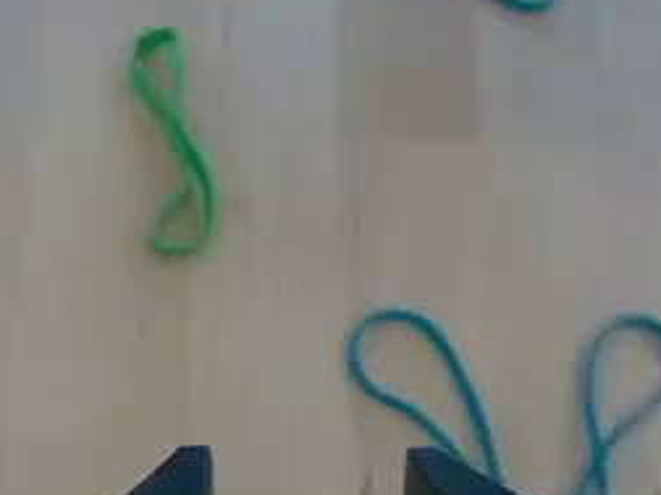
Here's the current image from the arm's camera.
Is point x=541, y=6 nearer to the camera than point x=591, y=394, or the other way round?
In this photo, of point x=591, y=394 and point x=541, y=6, the one closer to the camera is point x=591, y=394.
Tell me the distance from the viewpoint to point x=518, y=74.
The camera depth at point x=518, y=74 is 0.303 m.
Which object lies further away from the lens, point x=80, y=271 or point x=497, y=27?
Comparing how far point x=80, y=271 and point x=497, y=27 are from the camera, the farther is point x=497, y=27.
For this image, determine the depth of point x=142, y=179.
Relative to the camera, point x=142, y=179 sits at a depth of 0.251 m.
